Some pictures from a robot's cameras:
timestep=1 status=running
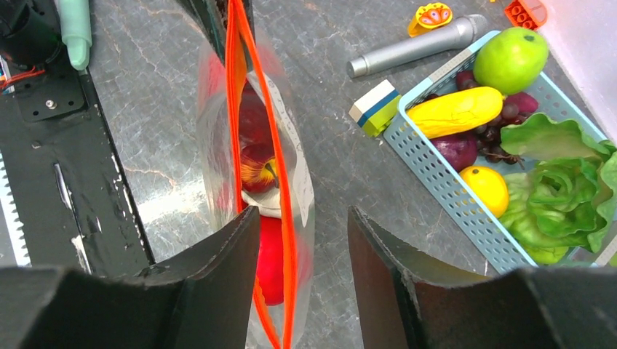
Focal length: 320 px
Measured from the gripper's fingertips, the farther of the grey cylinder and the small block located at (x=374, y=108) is the grey cylinder.
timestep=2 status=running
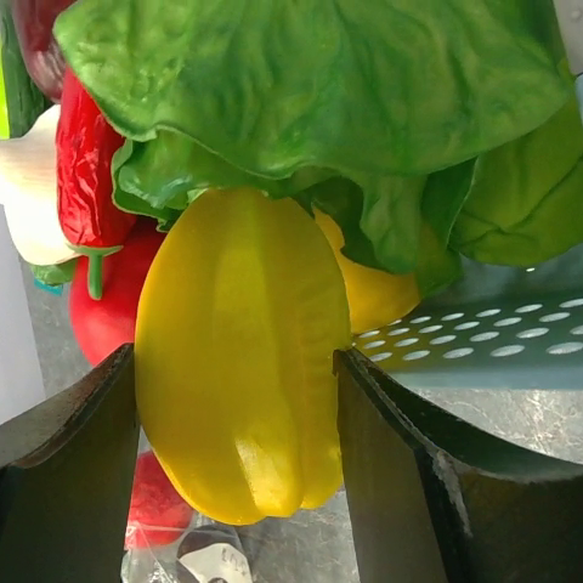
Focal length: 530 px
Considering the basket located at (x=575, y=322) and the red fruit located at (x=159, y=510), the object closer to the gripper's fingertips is the basket.
